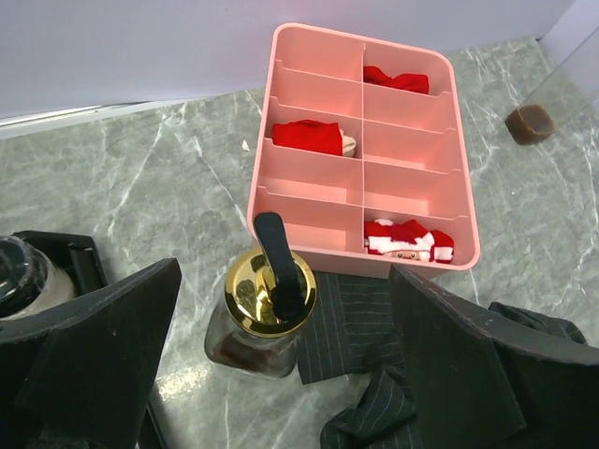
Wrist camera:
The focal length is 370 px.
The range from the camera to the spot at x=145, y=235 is 0.41m.
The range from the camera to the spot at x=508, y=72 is 0.63m.
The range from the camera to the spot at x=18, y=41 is 0.36m.
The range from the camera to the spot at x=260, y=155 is 0.37m.
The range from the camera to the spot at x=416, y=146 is 0.46m.
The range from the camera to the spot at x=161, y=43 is 0.42m.
